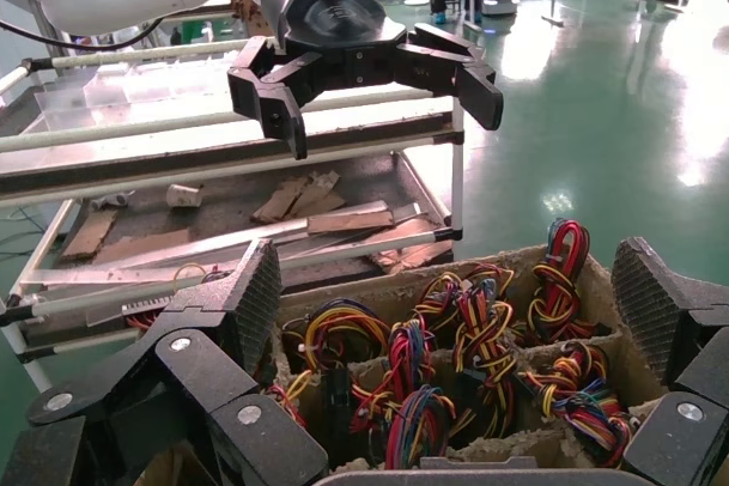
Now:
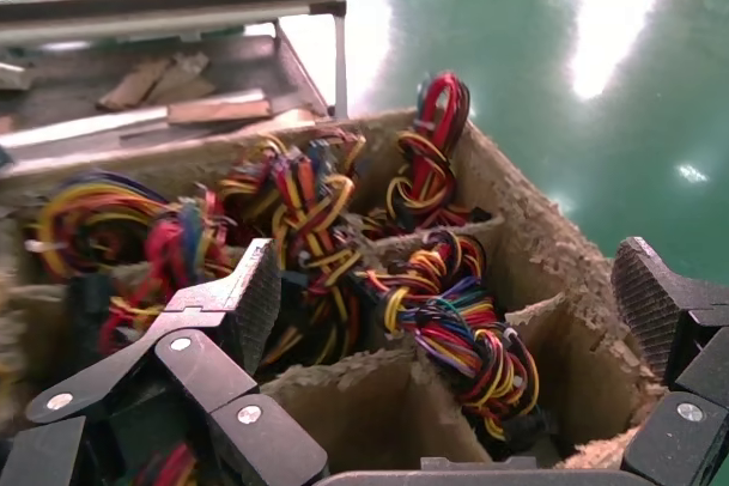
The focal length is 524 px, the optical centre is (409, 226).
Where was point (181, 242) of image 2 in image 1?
[408, 351]
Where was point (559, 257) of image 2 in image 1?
hidden
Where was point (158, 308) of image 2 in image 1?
[386, 393]
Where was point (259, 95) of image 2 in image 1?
[382, 206]
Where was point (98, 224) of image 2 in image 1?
[331, 332]
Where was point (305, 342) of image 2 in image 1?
[476, 422]
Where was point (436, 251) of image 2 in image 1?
[573, 358]
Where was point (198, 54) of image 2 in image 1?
[330, 172]
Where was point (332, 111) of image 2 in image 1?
[448, 221]
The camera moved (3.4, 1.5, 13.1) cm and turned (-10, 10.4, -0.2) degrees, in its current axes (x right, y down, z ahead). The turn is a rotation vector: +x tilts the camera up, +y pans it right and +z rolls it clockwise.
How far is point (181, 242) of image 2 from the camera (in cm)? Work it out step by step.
Same point in image 1: (408, 351)
Lens distortion: small
Without the rotation = (408, 351) rotated by (10, -10.4, 0.2) degrees = (313, 258)
Parallax in x = 313 - 181 = 132 px
Pixels from centre = 313 - 409 = -96 px
Depth = (focal length × move right - pixels from centre × move ahead) / parallax = (524 × 3.4 - (-96) × 13.1) / 132 = (1781.6 - (-1257.6)) / 132 = 3039.2 / 132 = 23.0 cm
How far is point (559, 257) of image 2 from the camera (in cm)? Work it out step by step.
Same point in image 1: hidden, so can't triangulate
Depth by eye ≈ 28.8 cm
